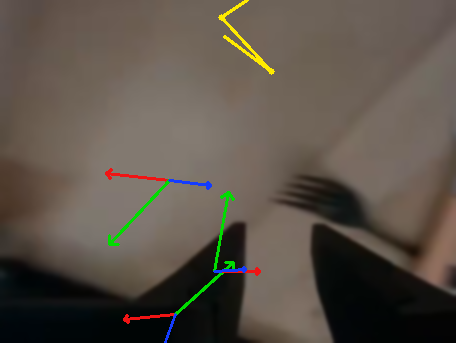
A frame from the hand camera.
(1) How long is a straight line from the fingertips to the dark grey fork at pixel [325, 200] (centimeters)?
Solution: 7.8
